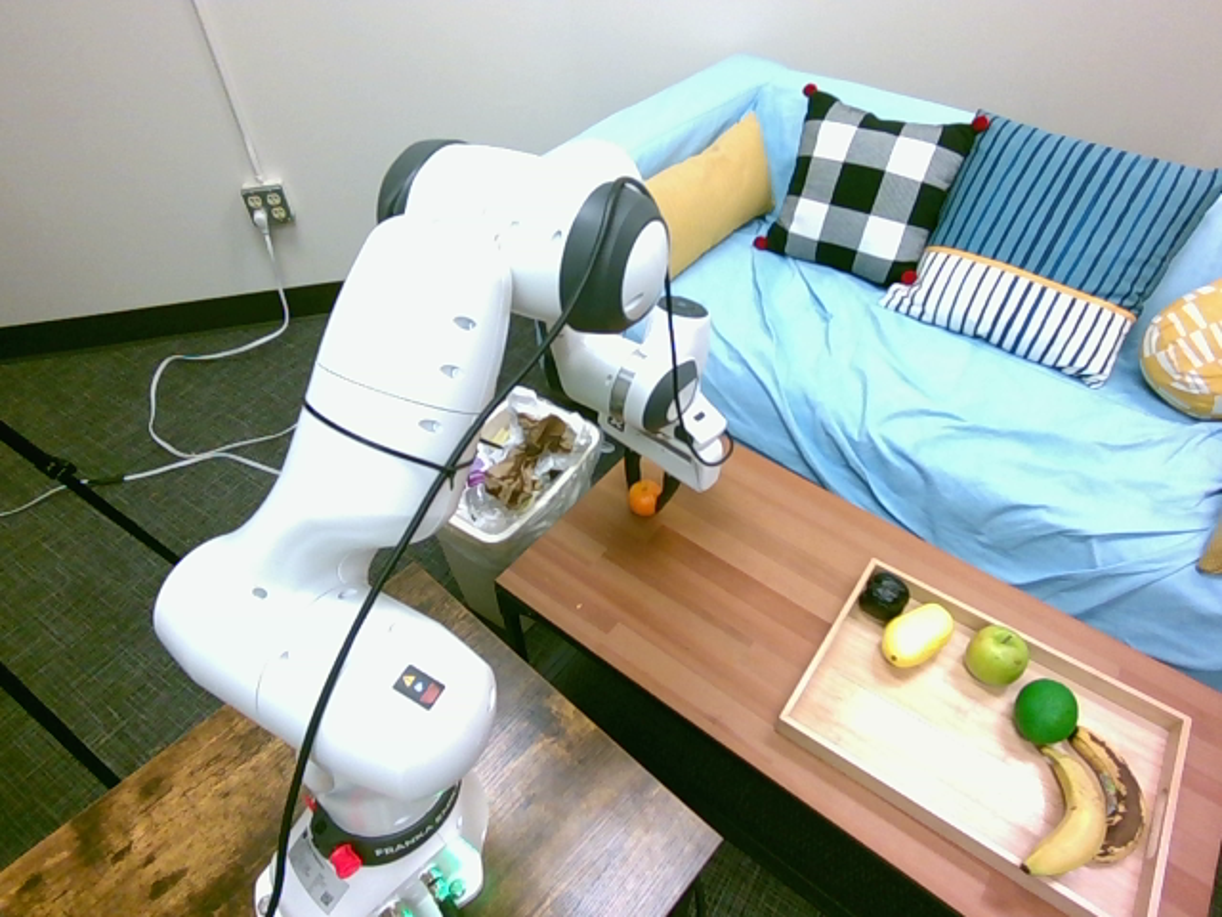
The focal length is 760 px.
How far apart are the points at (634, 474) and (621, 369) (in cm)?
28.5
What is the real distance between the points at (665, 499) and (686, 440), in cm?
15.0
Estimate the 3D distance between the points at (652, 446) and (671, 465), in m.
0.04
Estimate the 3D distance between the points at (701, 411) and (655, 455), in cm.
10.4
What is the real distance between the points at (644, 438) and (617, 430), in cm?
5.2
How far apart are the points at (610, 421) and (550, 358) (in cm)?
23.5
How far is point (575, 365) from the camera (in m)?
0.91
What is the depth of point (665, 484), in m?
1.11
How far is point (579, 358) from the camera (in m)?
0.91
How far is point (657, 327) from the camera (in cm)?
92.3
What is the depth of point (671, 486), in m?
1.11
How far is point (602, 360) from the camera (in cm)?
90.9
